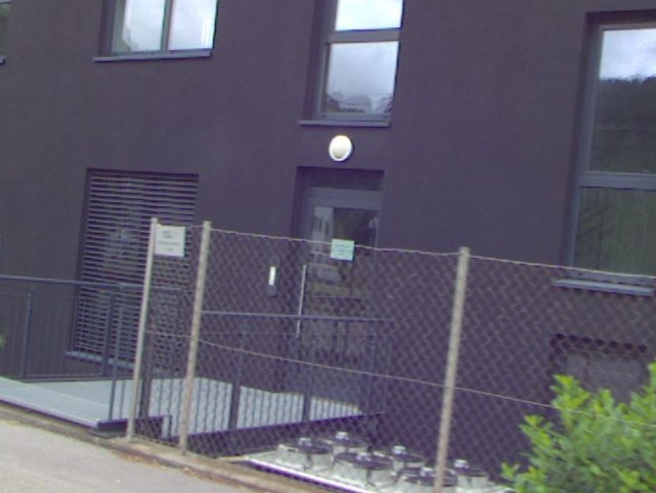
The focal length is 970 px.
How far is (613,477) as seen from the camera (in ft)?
17.3

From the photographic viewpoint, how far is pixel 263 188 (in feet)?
37.5

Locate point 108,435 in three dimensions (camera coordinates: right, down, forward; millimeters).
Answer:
(-1609, 1324, 7072)

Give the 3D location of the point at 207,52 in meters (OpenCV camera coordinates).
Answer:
(-1.50, -2.31, 12.24)

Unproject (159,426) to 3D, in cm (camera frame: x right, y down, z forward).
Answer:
(-130, 133, 746)

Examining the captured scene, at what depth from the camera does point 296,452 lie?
8.00m

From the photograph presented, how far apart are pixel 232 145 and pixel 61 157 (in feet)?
9.83

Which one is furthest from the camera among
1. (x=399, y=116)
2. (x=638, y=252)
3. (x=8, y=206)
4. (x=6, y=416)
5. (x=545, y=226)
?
(x=8, y=206)

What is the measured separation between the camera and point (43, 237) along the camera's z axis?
13.6 meters

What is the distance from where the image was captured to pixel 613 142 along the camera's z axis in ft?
38.6

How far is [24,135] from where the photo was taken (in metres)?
13.9

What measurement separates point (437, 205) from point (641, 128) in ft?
10.2

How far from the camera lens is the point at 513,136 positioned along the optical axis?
9675mm

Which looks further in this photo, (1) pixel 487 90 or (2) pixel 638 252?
(2) pixel 638 252

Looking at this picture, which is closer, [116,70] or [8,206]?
[116,70]

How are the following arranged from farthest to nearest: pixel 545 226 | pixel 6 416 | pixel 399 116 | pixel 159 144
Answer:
1. pixel 159 144
2. pixel 399 116
3. pixel 545 226
4. pixel 6 416

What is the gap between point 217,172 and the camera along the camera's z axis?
467 inches

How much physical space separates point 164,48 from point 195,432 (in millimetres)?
6191

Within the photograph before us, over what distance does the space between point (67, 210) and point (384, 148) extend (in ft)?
16.5

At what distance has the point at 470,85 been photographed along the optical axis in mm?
9998

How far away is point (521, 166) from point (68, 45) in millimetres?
7046

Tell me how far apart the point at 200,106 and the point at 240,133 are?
0.76 m

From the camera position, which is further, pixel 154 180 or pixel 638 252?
pixel 154 180
